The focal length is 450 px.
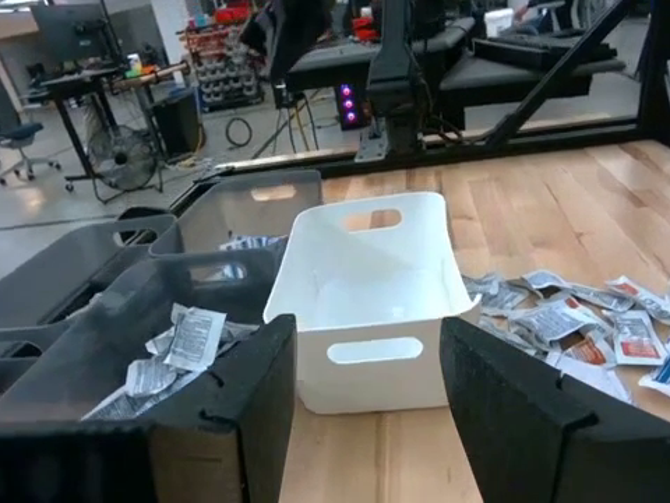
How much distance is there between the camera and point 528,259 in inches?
17.56

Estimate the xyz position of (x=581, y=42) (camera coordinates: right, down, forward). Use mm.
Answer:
(353, -300, 650)

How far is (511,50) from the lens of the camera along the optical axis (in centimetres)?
102.1

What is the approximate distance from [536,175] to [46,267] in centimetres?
61.2

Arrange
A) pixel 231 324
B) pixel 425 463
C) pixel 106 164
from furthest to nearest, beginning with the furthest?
pixel 106 164, pixel 231 324, pixel 425 463

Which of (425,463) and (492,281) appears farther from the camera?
(492,281)

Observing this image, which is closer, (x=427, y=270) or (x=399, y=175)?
(x=427, y=270)

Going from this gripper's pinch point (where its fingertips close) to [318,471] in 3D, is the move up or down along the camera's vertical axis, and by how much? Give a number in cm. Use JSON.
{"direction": "down", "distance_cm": 11.8}

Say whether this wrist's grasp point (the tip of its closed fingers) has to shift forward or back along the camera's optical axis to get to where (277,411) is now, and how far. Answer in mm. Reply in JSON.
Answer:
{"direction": "back", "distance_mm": 26}

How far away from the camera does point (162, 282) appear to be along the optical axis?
0.405 metres

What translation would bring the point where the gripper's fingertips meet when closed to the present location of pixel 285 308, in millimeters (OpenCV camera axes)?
(-46, 22, 226)

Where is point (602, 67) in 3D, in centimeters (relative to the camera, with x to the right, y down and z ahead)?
(46.4, -31.9, 78.7)

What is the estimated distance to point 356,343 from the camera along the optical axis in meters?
0.284

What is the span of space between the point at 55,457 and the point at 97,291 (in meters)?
0.546

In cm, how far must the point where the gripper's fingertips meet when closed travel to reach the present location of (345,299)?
32.4

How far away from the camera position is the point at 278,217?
56.9 cm

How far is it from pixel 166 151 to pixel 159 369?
149.49 inches

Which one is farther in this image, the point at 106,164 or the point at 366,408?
the point at 106,164

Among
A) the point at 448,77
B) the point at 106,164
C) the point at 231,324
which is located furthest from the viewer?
the point at 106,164

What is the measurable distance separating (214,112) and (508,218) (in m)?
4.046

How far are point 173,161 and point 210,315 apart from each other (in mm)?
3708

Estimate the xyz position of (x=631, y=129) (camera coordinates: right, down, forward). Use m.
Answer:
(0.437, -0.180, 0.668)

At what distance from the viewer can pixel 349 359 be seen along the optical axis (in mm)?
287

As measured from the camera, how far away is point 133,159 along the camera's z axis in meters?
3.494

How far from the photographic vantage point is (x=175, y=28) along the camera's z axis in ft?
12.516

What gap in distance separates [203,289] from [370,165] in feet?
1.407

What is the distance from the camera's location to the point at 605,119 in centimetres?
71.3
